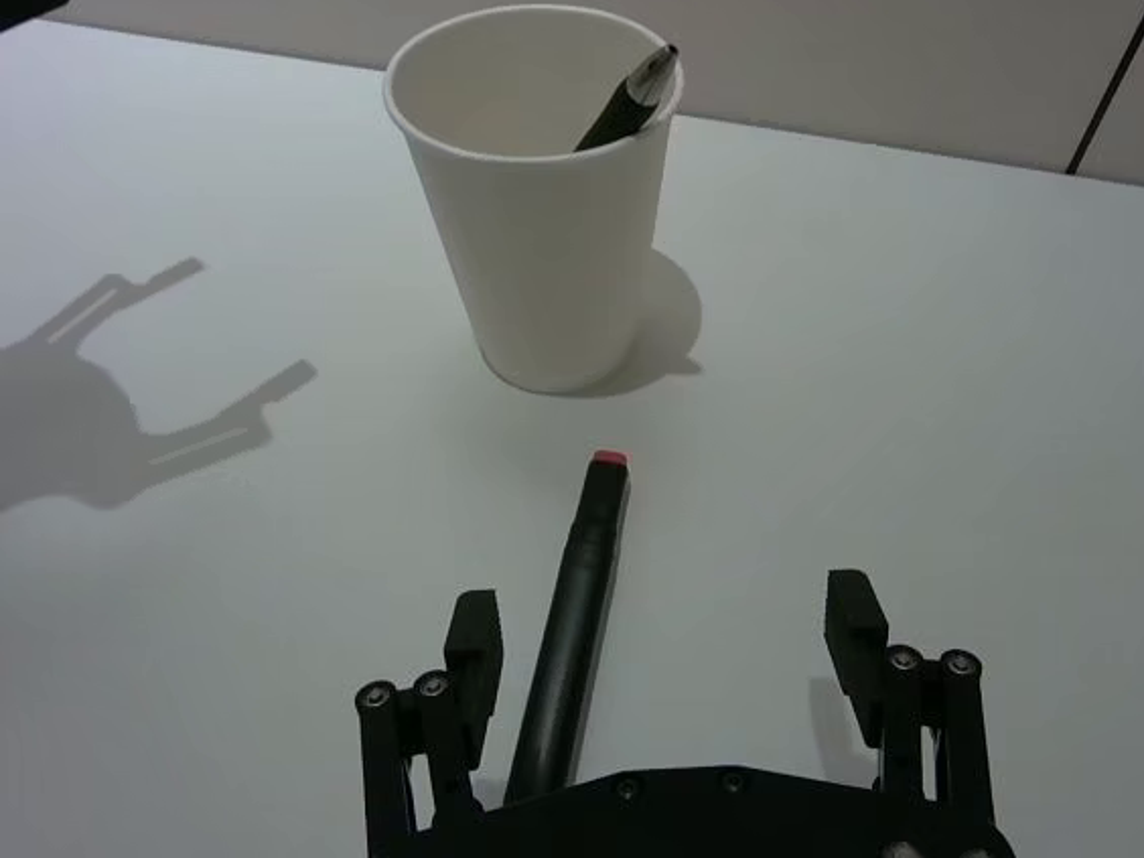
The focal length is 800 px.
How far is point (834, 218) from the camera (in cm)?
36.9
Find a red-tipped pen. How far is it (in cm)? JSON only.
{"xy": [575, 615], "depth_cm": 23.2}
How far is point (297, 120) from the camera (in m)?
0.412
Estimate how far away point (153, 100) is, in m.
0.420
